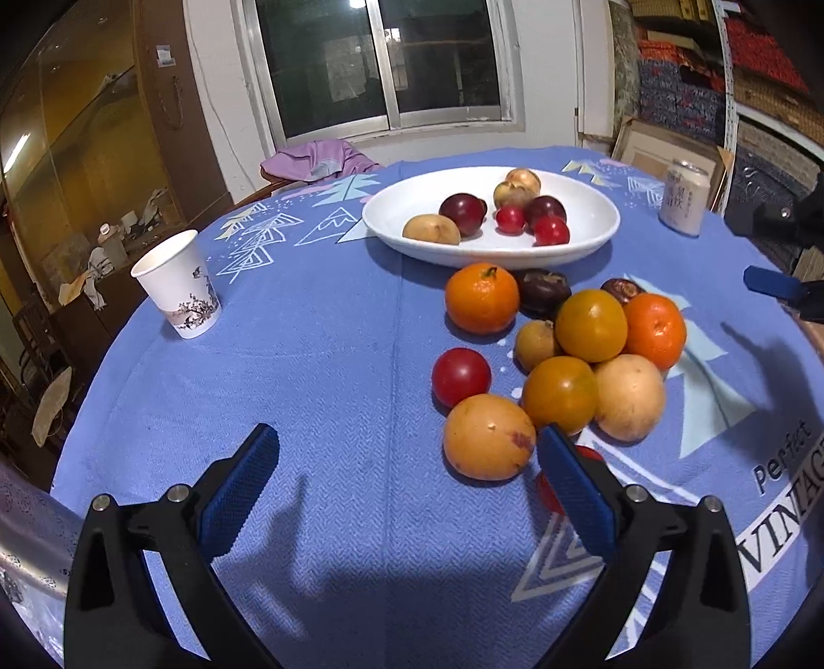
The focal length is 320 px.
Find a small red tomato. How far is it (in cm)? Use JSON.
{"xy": [462, 374], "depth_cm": 14.7}
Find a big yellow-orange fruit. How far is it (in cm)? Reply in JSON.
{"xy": [487, 433], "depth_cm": 12.0}
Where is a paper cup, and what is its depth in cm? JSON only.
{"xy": [170, 273], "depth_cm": 20.1}
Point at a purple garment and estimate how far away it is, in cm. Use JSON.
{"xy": [322, 161], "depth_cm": 94.1}
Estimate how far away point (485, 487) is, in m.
0.128
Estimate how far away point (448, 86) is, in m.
1.105
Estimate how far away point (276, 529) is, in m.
0.123
